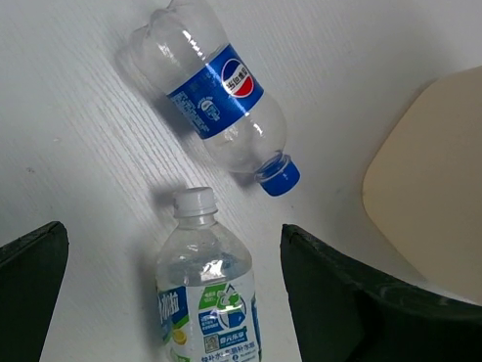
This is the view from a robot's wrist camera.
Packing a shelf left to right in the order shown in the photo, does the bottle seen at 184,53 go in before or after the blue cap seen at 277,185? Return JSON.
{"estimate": "before"}
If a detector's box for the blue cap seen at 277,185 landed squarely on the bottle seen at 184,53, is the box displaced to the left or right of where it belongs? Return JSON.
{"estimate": "left"}
